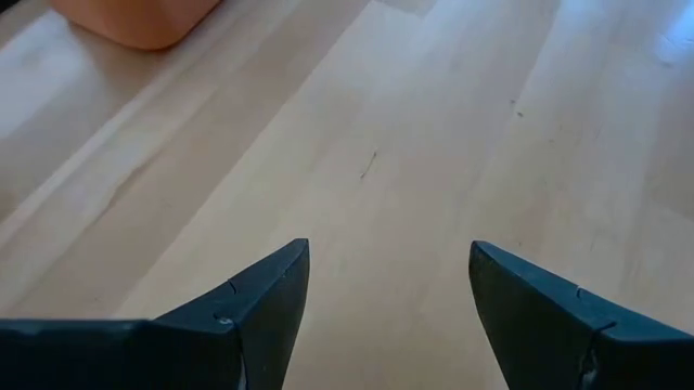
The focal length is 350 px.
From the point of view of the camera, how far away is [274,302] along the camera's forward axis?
8.0cm

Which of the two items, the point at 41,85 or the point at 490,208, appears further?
the point at 41,85

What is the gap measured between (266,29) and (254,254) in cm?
17.9

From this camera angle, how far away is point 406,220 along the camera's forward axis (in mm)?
211

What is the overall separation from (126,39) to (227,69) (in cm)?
7.1

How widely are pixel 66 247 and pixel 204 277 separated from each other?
0.08 m

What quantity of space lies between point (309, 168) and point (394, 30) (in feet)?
0.46

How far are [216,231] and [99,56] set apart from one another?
172mm

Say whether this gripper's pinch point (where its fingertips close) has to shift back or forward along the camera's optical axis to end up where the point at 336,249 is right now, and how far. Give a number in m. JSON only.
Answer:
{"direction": "forward", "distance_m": 0.093}

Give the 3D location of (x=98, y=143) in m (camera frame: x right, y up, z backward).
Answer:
(-0.164, 0.036, -0.226)

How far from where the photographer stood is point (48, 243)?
19.8cm

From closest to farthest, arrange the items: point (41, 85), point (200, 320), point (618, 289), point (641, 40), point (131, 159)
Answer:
point (200, 320), point (618, 289), point (131, 159), point (41, 85), point (641, 40)

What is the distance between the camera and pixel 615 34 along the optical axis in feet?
0.93

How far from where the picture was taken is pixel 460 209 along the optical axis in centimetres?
21.4

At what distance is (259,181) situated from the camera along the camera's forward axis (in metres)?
0.22

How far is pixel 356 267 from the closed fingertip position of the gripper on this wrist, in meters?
0.09

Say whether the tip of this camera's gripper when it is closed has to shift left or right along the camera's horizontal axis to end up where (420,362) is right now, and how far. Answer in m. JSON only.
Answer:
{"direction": "right", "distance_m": 0.026}

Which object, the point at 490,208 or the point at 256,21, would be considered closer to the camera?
the point at 490,208

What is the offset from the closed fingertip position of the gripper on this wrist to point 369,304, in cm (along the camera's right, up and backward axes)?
(0.0, -3.8, -8.1)

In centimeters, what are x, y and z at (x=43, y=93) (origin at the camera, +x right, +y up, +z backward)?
(-21.2, 7.3, -24.1)

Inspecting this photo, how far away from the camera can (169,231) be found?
20.3 cm

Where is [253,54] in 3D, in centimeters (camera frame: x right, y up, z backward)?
(-7.2, 10.8, -26.1)

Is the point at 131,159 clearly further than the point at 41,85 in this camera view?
No

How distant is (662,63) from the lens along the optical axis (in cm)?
27.0

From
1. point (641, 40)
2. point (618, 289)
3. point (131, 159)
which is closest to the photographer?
point (618, 289)

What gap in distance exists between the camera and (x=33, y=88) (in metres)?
0.24

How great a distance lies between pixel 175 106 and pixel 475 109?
0.684 feet
